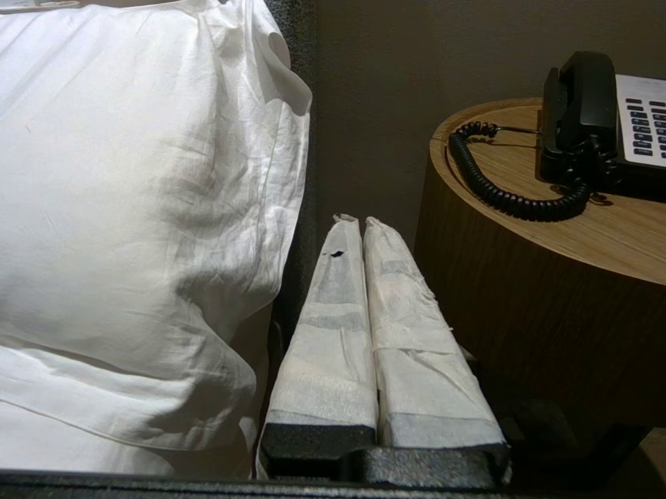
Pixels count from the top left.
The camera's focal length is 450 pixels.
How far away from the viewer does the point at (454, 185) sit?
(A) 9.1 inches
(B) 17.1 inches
B
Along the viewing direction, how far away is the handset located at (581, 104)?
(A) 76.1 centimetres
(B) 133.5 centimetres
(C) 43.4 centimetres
C
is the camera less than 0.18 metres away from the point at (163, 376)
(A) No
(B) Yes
A
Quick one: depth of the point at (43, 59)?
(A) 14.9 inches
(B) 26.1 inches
A
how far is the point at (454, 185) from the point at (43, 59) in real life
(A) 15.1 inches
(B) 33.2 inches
A
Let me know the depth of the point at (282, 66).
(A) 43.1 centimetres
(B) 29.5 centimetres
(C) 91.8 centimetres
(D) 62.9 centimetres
A
